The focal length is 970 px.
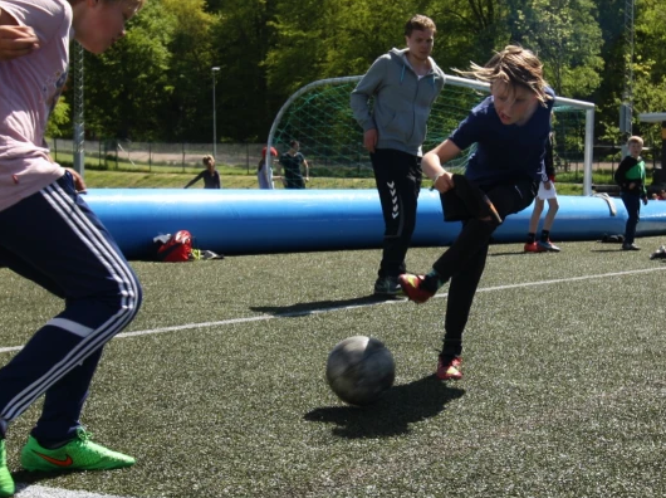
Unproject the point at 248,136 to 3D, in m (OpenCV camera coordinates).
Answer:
(-6.60, -8.75, 75.10)

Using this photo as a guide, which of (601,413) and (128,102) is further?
(128,102)

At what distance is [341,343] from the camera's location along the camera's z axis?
4.58 m

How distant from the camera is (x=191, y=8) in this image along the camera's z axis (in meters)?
79.1

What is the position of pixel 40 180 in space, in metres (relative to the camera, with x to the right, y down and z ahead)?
(-0.95, -0.22, 3.11)

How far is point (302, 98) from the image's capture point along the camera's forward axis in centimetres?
2259

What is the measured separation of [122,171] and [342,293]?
50.3m

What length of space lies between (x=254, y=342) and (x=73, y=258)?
110 inches

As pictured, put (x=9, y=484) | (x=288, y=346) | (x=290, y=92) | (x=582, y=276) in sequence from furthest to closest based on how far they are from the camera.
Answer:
(x=290, y=92) > (x=582, y=276) > (x=288, y=346) > (x=9, y=484)

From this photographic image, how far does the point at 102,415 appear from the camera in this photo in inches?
166

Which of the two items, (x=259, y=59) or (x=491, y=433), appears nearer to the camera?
(x=491, y=433)

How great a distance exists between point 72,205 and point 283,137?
19.6 meters

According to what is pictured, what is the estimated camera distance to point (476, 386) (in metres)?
4.86

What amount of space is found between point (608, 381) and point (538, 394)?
1.65ft

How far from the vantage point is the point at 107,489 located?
10.8ft

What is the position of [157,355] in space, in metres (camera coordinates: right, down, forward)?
(-1.01, 0.61, 5.52)

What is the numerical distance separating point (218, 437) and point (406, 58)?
16.9 ft

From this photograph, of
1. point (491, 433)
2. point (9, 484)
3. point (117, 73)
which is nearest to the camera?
point (9, 484)

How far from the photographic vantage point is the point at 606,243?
590 inches

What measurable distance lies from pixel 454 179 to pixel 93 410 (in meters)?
2.06

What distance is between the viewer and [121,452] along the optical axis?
3.71 meters

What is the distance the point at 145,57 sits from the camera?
72.5 m

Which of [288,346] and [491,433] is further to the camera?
[288,346]
